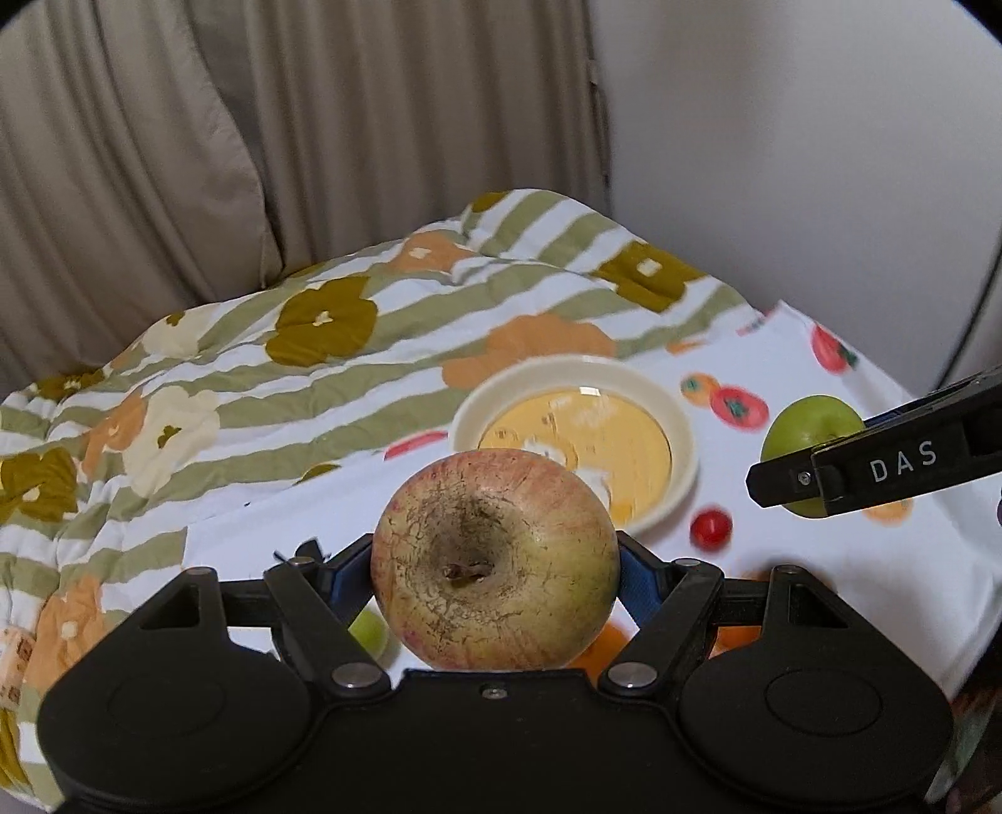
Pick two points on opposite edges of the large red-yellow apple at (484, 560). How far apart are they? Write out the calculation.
Physical size ≈ 6.6 cm
Edges: (371, 560), (619, 560)
Apparent size = 619 − 371 = 248 px
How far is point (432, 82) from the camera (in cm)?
101.8
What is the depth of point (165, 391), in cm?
83.2
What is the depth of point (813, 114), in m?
0.586
